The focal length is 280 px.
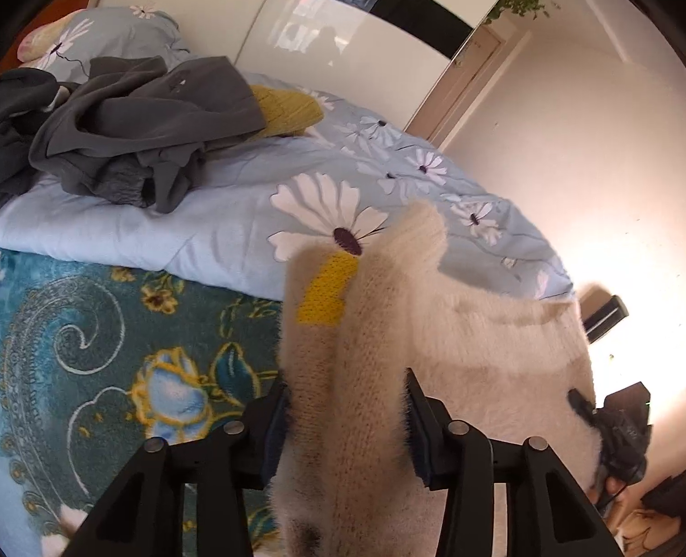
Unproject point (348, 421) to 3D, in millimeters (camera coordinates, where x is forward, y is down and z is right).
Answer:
(89, 50, 2)

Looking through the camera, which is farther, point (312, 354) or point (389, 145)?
point (389, 145)

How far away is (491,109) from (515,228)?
75.79 inches

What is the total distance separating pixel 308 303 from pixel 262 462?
6.8 centimetres

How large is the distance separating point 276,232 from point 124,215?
16.5 cm

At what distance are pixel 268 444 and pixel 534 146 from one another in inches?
86.95

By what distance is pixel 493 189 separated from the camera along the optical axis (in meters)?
1.771

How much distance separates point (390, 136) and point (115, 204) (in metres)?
0.783

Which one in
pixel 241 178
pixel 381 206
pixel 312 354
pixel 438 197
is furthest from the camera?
pixel 438 197

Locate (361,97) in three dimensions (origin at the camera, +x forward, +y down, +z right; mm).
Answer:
(1263, -966, 99)

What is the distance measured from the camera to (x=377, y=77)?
1.184m

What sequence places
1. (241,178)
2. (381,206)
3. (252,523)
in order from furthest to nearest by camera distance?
(381,206)
(241,178)
(252,523)

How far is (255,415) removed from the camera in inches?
3.22

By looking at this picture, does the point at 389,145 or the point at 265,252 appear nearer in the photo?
the point at 265,252

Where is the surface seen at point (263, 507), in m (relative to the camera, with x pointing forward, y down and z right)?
(0.150, 0.170, -0.060)

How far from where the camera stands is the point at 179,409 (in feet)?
0.572

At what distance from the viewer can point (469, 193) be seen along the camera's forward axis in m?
0.680

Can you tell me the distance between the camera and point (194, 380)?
0.197m

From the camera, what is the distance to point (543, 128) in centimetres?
140.2

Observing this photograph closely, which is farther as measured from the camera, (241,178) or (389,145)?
(389,145)

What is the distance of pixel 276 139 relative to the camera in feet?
1.439

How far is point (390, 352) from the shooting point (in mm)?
103

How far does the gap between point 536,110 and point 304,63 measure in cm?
167.4
